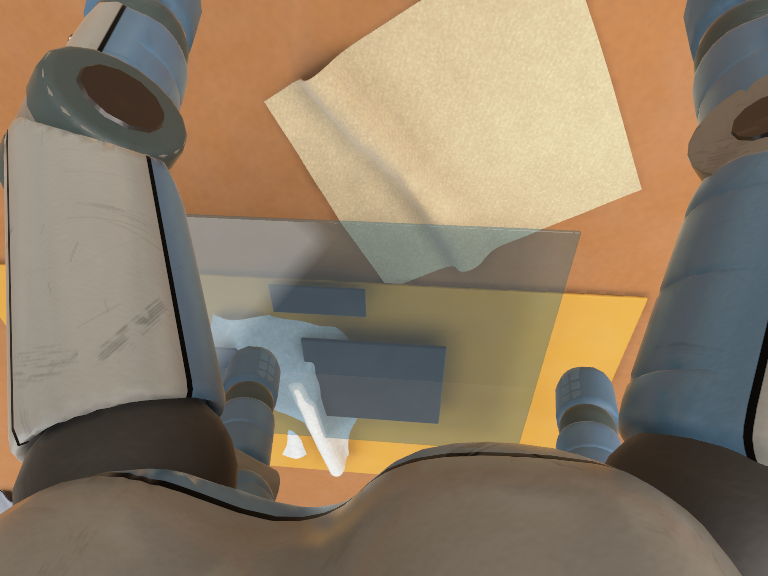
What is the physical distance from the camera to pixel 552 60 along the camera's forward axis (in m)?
0.294

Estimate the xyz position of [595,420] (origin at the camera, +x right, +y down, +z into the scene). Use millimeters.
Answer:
(71, 45, 162)

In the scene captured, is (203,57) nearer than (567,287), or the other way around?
(203,57)

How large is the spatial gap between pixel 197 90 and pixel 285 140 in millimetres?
65

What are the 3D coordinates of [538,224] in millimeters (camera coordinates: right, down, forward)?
(116, -48, 364)

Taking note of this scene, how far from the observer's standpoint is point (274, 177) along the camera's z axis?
0.361 metres

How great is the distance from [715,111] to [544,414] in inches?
18.26

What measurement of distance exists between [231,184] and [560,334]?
303 millimetres

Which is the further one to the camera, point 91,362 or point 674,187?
point 674,187

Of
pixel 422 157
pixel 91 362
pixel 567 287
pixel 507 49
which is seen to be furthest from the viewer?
pixel 567 287

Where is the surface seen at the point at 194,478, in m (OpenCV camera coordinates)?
(-0.019, 0.019, 0.048)

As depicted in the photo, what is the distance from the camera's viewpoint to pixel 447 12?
0.283m

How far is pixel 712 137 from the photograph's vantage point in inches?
2.83

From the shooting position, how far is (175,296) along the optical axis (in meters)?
0.060

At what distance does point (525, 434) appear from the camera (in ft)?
1.706

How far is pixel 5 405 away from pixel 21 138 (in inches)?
26.81

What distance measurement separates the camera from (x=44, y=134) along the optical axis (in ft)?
0.212

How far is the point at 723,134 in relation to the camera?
2.78 inches

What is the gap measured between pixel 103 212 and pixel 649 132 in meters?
0.343

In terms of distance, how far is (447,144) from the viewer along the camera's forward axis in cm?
33.2

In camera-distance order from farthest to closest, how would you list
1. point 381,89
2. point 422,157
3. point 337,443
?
point 337,443 > point 422,157 > point 381,89

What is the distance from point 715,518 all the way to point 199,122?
14.31 inches

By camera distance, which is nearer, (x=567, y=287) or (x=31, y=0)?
(x=31, y=0)
